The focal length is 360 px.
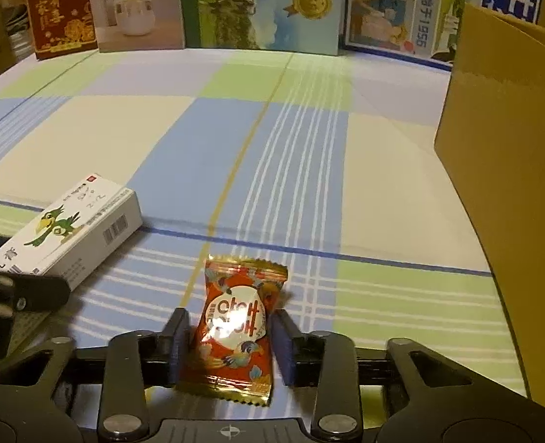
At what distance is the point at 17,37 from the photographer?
0.991 m

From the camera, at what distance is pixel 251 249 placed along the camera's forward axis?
20.4cm

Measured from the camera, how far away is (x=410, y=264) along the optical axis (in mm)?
201

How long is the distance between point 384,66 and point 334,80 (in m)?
0.103

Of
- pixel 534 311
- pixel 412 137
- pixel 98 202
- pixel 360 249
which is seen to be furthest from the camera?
pixel 412 137

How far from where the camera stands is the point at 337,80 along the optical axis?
38.1 cm

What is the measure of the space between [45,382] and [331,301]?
143 millimetres

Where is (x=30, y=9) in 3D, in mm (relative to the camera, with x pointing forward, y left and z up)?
(390, 344, 321)

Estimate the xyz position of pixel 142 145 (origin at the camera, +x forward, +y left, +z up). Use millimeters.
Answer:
(275, 102, 61)

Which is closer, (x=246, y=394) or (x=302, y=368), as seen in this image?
(x=302, y=368)

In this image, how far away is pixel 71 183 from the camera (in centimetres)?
24.0

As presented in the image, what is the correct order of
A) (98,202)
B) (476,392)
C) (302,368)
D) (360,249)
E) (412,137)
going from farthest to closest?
(412,137) → (360,249) → (98,202) → (302,368) → (476,392)

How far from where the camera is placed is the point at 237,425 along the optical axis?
0.188 feet

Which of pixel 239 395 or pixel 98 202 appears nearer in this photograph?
pixel 239 395

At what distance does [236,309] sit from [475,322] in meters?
0.131

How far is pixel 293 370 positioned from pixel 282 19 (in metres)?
0.429

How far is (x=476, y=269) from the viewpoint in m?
0.199

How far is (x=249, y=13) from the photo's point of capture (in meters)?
0.408

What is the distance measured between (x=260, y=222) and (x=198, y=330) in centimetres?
9.6

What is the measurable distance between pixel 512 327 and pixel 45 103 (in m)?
0.463

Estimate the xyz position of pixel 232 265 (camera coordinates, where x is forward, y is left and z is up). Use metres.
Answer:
(0.151, 0.016, -0.018)

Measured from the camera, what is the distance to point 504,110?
17.6 centimetres

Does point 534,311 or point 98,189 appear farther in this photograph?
point 98,189
